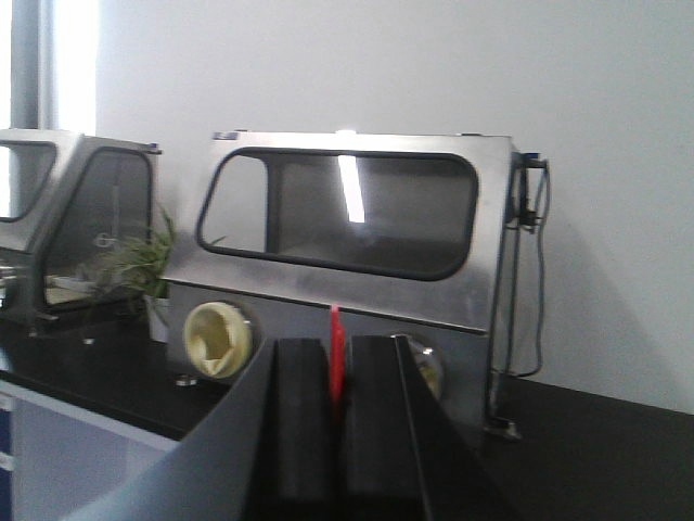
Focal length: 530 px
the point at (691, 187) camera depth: 119.4 cm
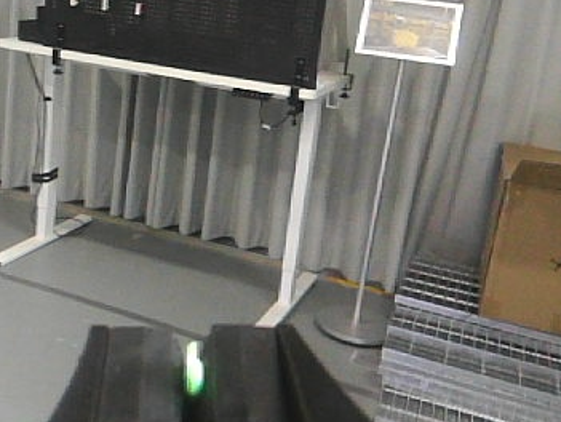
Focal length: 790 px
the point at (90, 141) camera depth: 342.9 cm
